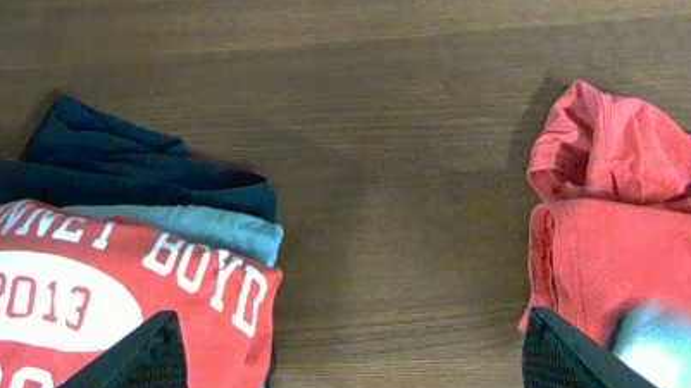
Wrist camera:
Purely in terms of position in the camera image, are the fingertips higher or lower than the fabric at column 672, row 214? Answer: Lower
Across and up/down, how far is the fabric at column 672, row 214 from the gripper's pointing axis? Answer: 0.252 metres right, then 0.178 metres down
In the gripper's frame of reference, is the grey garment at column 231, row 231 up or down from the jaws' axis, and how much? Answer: 0.172 metres down
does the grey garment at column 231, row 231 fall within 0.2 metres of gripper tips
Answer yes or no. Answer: No
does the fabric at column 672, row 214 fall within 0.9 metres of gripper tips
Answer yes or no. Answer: Yes
